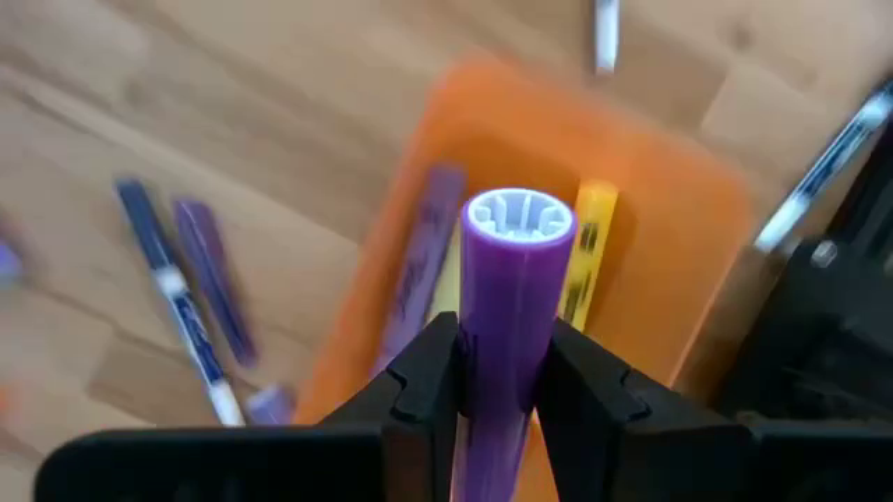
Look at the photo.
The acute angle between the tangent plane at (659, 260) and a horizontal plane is 0 degrees.
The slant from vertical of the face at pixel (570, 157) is 90 degrees.
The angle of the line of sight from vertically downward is 6 degrees.
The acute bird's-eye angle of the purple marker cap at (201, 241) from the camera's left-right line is 76 degrees.
